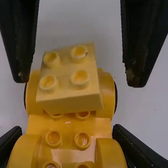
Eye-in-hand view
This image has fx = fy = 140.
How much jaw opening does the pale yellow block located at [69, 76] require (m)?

0.031 meters

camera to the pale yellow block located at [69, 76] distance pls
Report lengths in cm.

7.8 centimeters

